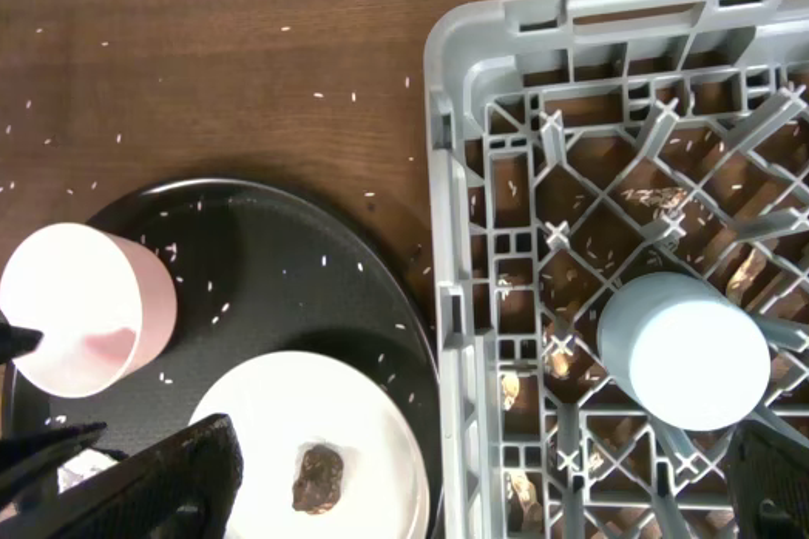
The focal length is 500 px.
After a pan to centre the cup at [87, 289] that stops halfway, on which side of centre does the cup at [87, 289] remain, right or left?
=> left
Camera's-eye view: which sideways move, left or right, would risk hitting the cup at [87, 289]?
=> left
